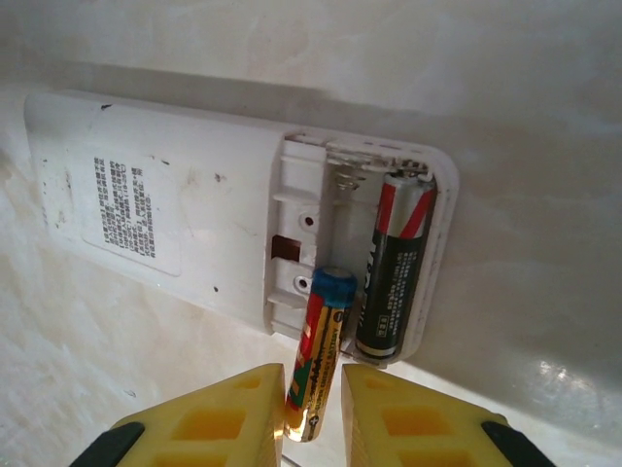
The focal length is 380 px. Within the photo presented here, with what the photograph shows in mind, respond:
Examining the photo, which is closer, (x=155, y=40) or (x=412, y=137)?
(x=412, y=137)

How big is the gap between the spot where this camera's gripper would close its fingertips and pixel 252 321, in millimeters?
21

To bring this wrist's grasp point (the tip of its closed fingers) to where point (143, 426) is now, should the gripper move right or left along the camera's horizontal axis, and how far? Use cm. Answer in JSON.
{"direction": "left", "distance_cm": 2.8}

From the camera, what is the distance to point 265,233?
8.6 cm

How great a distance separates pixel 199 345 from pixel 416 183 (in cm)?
9.9

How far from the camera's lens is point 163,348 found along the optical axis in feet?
0.479

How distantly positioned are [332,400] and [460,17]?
0.339ft

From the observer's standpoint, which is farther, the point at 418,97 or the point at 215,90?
the point at 215,90

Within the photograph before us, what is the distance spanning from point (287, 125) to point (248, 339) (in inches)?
2.78

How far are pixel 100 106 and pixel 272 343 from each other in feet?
0.272

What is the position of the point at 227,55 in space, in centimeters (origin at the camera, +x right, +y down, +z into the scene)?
(-2.1, -4.6, 9.7)

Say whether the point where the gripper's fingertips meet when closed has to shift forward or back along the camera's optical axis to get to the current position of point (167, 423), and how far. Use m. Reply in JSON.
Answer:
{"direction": "back", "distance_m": 0.030}

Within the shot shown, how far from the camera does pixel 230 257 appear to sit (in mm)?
93

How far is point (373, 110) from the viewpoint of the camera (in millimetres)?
85

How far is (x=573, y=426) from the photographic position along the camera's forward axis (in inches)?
3.37

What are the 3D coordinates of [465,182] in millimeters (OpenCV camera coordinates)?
(33, -12, 81)

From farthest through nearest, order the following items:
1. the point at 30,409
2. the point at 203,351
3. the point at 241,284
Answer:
the point at 30,409 > the point at 203,351 > the point at 241,284

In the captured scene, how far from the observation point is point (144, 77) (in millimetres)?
111

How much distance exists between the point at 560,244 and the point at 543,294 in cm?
1.1

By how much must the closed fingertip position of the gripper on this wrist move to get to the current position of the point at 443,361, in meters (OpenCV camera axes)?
(0.033, -0.004, 0.002)

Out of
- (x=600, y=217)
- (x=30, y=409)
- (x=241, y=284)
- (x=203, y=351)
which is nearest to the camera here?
(x=600, y=217)

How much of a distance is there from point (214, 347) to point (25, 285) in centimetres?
11.5

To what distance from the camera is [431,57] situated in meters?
0.077

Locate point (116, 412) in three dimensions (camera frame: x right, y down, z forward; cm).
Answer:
(-9.1, 8.2, 17.7)

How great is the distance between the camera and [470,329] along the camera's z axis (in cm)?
9.0

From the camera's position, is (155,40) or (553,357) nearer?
(553,357)

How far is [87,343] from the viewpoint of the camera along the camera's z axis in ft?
0.560
